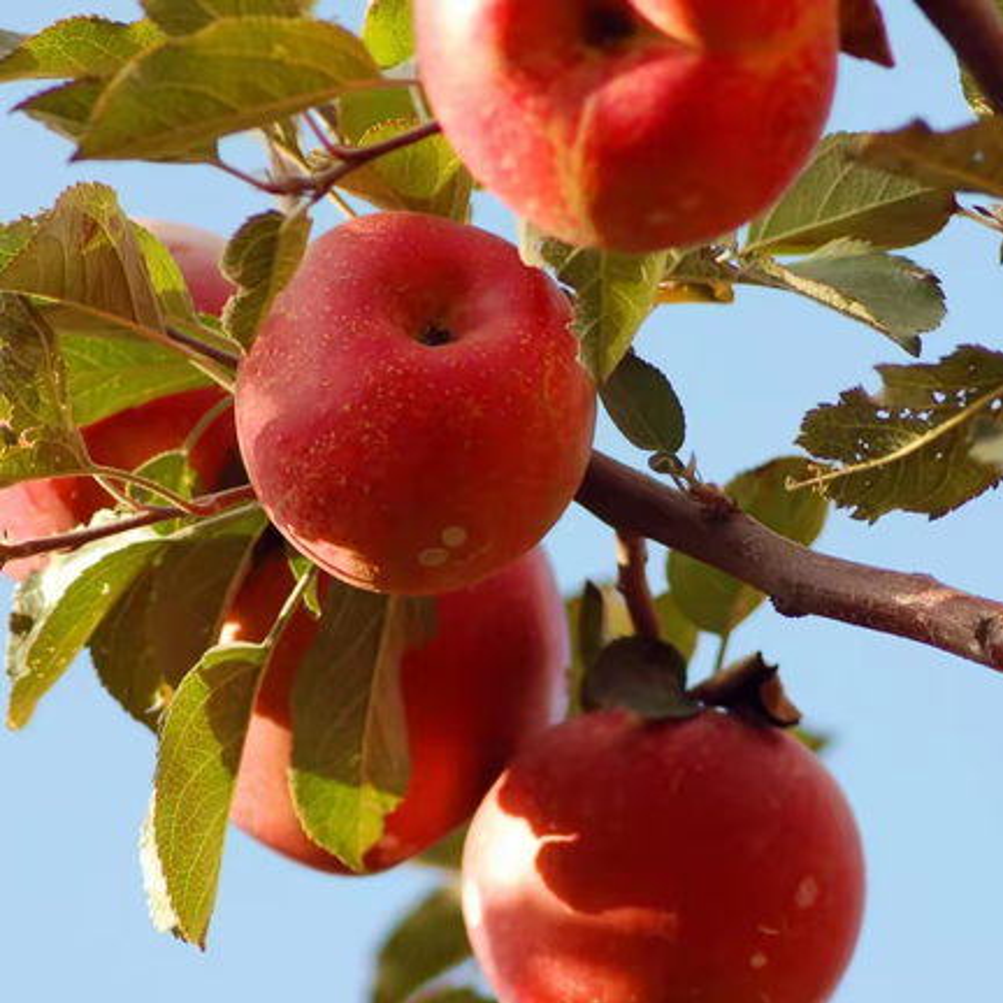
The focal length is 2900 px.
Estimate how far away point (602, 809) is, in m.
0.594
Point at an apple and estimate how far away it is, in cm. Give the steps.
Position in the image: (662, 892)
Edge pixels: (467, 897), (862, 888)
Apparent size = sqrt((862 - 467)^2 + (897 - 888)^2) = 395 px
Real size ≈ 8.1 cm
Depth = focal length * real size / apparent size = 2900 * 8.1 / 395 = 59.5 cm
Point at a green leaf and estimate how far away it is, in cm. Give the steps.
Position in the image: (203, 778)
Edge pixels: (177, 934), (224, 646)
Apparent size = sqrt((224 - 177)^2 + (934 - 646)^2) = 292 px
Real size ≈ 5.9 cm
Depth = focal length * real size / apparent size = 2900 * 5.9 / 292 = 58.6 cm
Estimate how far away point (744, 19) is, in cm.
42.4
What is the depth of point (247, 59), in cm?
46.1
